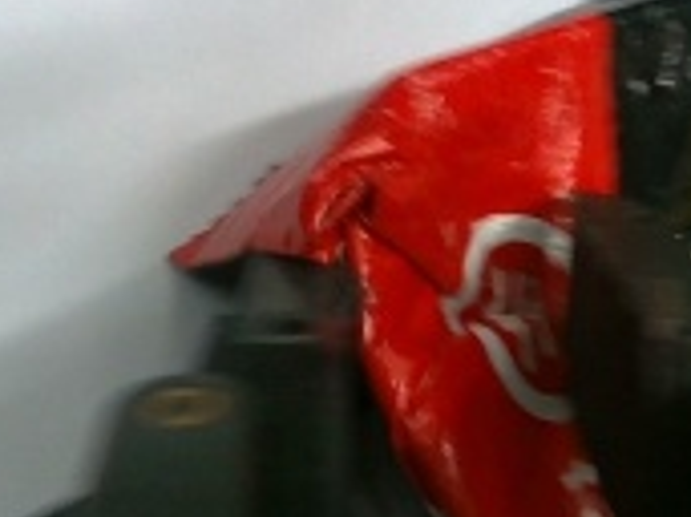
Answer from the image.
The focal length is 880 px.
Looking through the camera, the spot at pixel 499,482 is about 3 inches away.
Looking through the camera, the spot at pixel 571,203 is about 3 inches away.
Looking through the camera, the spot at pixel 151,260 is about 4 inches away.
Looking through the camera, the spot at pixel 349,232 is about 3 inches away.
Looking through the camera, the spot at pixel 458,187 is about 3 inches away.
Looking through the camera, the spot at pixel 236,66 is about 5 inches away.
